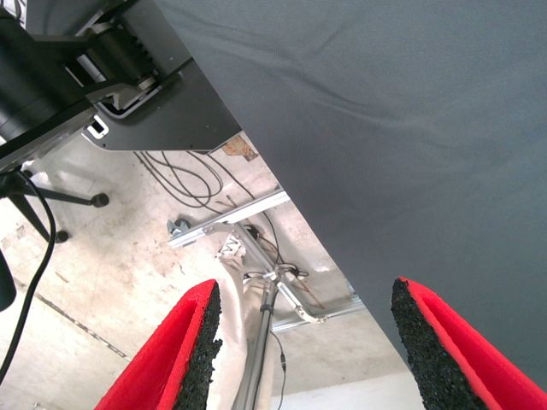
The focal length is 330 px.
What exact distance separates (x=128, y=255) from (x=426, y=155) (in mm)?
1792

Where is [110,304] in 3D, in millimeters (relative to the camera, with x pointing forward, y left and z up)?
(2087, 1051, -601)

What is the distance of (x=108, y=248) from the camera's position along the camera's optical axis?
69.56 inches

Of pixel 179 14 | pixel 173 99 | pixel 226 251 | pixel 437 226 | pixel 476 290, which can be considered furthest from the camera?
pixel 226 251

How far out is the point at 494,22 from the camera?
20.4 centimetres

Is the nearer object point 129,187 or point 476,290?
point 476,290

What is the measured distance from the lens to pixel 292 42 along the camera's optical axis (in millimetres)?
226

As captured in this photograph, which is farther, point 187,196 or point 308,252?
point 308,252

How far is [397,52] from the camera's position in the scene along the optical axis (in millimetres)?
221

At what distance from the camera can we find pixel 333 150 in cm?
26.8

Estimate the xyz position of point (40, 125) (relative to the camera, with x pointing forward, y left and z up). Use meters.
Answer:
(0.410, 0.295, 0.107)

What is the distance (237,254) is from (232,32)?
1351 mm

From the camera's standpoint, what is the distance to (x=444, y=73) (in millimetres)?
223

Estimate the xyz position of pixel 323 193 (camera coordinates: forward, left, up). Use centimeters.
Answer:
(29.3, -4.3, 1.5)

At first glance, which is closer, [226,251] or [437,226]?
[437,226]

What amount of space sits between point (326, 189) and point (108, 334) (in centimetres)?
251.0

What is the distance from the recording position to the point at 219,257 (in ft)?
5.091

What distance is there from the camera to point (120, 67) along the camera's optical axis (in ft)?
2.483

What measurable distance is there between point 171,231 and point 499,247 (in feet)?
4.648

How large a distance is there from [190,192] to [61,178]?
0.631 metres

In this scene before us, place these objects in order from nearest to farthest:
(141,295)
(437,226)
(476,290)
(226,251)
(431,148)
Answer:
(431,148) < (437,226) < (476,290) < (226,251) < (141,295)

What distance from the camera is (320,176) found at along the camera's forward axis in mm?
283

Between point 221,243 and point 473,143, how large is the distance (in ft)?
4.685
